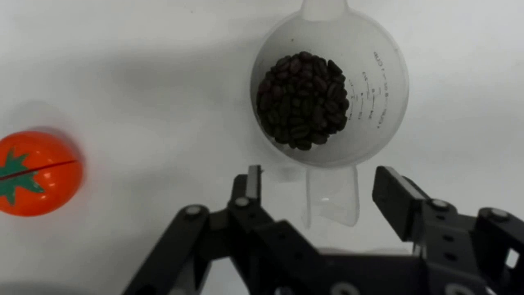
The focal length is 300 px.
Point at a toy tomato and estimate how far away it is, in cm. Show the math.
Pixel: (45, 176)
Endpoints: (41, 132), (41, 214)
Span in pixels = 214 − 132 = 82 px
True span ≈ 5.9 cm
Depth = focal length × true span / span in pixels = 300 × 5.9 / 82 = 21.6 cm
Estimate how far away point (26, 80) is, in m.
0.243
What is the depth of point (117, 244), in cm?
24.9
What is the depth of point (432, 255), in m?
0.089
